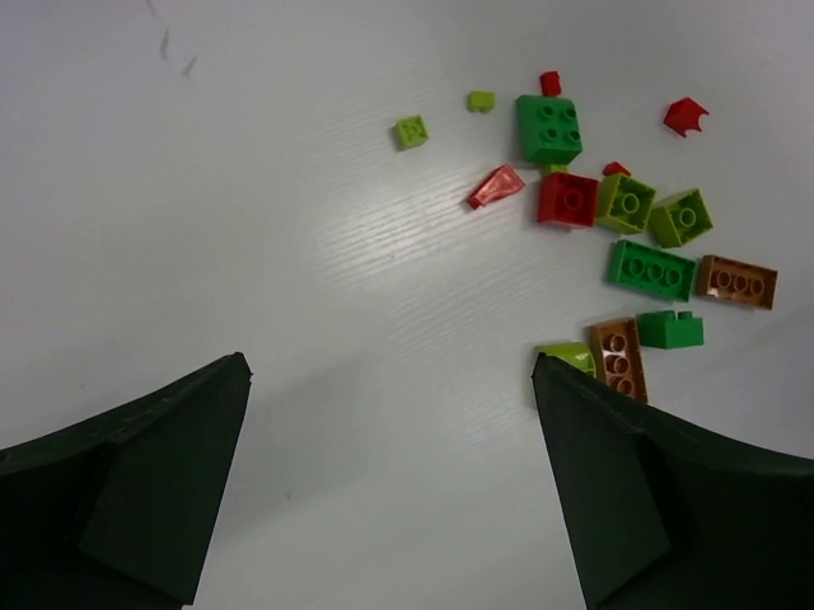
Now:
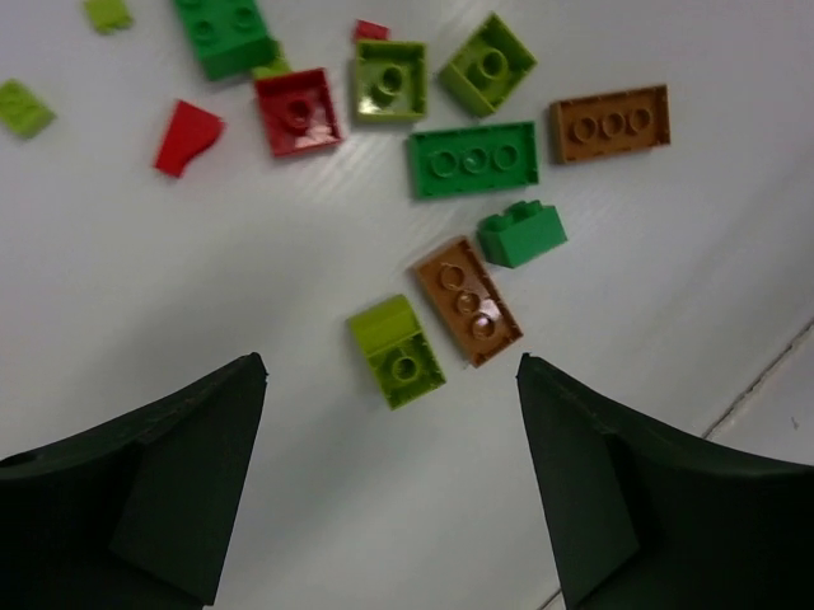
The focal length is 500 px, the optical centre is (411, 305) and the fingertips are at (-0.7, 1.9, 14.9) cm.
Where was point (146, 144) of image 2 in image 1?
[465, 181]
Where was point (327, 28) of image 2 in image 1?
[595, 159]
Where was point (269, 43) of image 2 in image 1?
[575, 155]
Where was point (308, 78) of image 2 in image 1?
[588, 182]
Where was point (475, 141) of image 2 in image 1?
[657, 260]
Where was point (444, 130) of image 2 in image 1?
[644, 245]
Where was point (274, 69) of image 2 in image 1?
[562, 169]
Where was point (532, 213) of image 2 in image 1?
[685, 317]
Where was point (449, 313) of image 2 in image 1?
[603, 368]
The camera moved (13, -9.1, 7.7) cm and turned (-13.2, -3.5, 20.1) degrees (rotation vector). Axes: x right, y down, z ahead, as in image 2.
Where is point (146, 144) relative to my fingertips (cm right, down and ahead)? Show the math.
Same point in image 1: (465, 181)
Lens distortion: small
Without the rotation = (465, 181) rotated by (13.2, 3.5, -20.1) degrees = (430, 32)
Parallax in x = 430 - 146 = 284 px
Pixels from centre = 430 - 411 = 19 px
Depth = (focal length * move right - pixels from centre * move ahead) / parallax = (500 * 13 - 19 * 7.7) / 284 = (6500 - 146.3) / 284 = 6353.7 / 284 = 22.4 cm
Right of the camera ≈ -12.0 cm
Down from the camera ≈ -7.3 cm
From the fingertips = (right, down, depth) - fingertips = (-12.0, -7.3, 22.4) - (-0.7, 1.9, 14.9) = (-11.3, -9.2, 7.5) cm
Would the fingertips close on that exact spot? no
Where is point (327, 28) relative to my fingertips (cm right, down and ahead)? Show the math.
Same point in image 1: (595, 159)
Lens distortion: small
Without the rotation = (595, 159) rotated by (13.2, 3.5, -20.1) degrees = (562, -52)
Parallax in x = 562 - 327 = 235 px
Pixels from centre = 562 - 411 = 151 px
Depth = (focal length * move right - pixels from centre * move ahead) / parallax = (500 * 13 - 151 * 7.7) / 235 = (6500 - 1162.7) / 235 = 5337.3 / 235 = 22.7 cm
Right of the camera ≈ -3.9 cm
Down from the camera ≈ -12.7 cm
From the fingertips = (right, down, depth) - fingertips = (-3.9, -12.7, 22.7) - (-0.7, 1.9, 14.9) = (-3.2, -14.6, 7.8) cm
Would the fingertips close on that exact spot? no
